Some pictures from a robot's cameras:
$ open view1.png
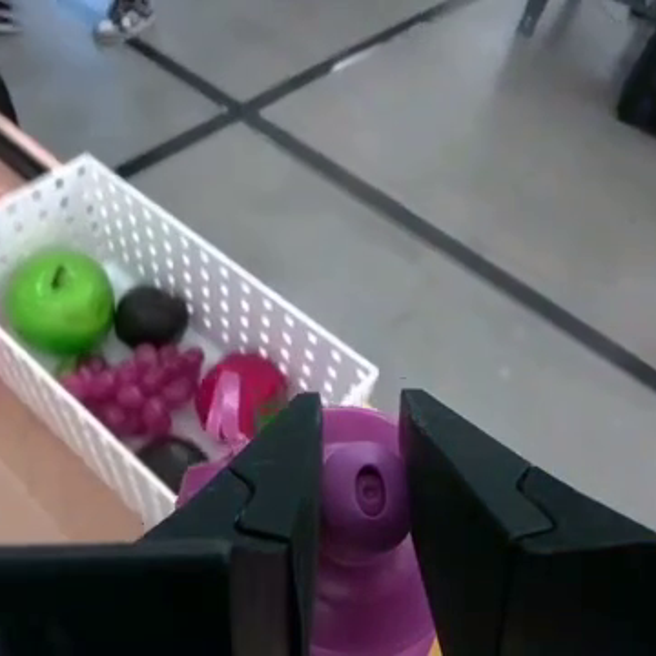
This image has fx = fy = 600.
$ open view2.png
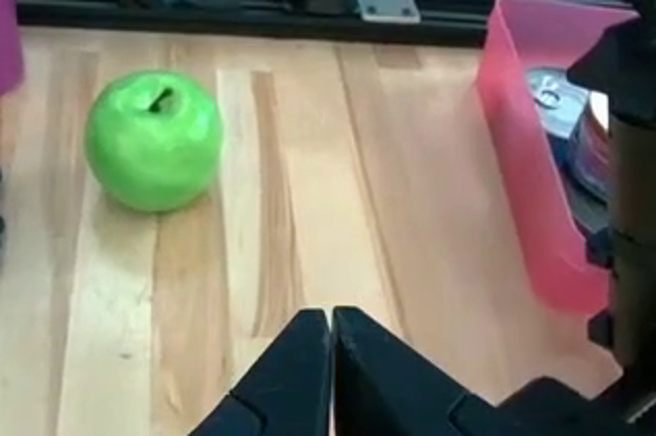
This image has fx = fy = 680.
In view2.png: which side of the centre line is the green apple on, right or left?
left
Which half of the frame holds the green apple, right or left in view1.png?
left
